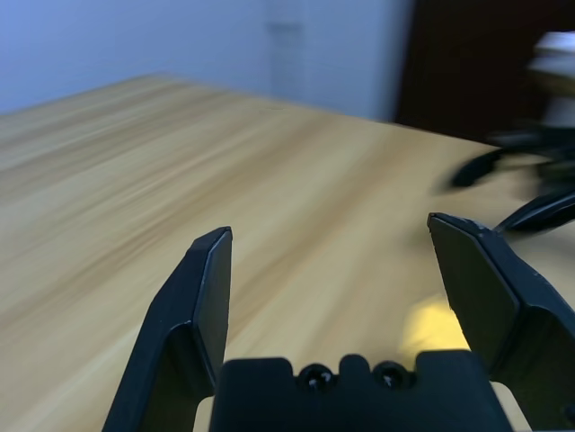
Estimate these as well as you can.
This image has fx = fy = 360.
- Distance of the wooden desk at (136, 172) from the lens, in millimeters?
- about 561 millimeters
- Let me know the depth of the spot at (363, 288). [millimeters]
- about 392 millimeters
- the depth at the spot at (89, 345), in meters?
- about 0.320 meters
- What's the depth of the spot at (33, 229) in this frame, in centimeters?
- about 44.0 centimeters
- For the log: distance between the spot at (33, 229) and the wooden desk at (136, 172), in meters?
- about 0.168 meters
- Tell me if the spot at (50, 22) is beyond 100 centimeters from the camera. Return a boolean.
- false
